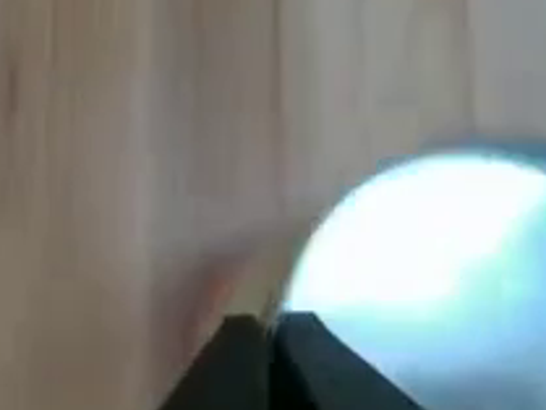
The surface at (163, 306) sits 0.195 metres from the camera.
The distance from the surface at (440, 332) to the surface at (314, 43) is 0.104 metres.
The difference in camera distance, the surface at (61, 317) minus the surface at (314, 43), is -0.028 metres.
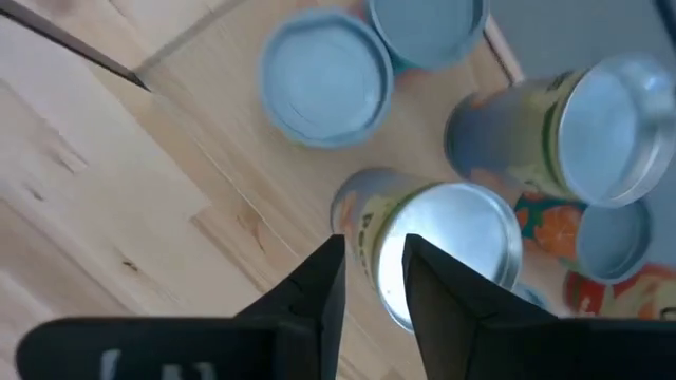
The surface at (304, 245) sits 0.231 metres from the camera.
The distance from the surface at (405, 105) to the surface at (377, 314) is 0.152 metres.
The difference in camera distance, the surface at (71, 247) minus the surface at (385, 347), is -0.071 metres.
